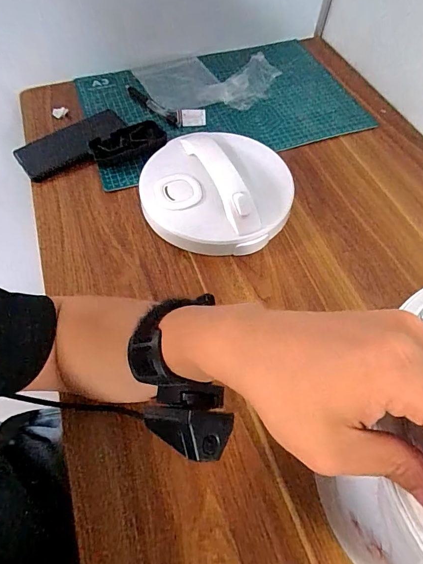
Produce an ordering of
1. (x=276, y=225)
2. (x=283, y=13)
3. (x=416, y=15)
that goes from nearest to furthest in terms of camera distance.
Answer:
(x=276, y=225) → (x=283, y=13) → (x=416, y=15)

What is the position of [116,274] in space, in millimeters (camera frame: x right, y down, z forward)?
(-115, -10, 455)

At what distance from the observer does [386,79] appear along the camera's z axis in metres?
0.868

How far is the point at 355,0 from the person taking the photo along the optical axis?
27.50 inches

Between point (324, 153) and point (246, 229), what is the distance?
0.218 meters

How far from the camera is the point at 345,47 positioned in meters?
0.788

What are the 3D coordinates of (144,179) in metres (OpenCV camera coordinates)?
(-0.086, -0.134, 0.482)

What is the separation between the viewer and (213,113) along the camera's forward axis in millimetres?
599

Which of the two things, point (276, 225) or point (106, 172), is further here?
point (106, 172)

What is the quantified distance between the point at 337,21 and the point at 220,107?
36.0 centimetres

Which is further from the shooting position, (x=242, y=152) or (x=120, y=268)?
(x=242, y=152)

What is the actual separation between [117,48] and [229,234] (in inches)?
27.87

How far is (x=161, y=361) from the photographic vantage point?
0.768 ft

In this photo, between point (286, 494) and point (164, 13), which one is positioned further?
point (164, 13)

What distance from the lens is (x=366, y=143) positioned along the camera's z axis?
56.7 centimetres

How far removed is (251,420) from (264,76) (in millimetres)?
537

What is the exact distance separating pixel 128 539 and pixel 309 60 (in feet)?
2.483

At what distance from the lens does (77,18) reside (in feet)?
2.812

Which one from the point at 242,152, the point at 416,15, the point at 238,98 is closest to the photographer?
the point at 242,152

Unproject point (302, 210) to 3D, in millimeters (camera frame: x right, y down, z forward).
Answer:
(122, -97, 495)

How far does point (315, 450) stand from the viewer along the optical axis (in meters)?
0.156

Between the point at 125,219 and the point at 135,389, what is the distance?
10.49 inches

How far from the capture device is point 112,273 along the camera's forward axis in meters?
0.455
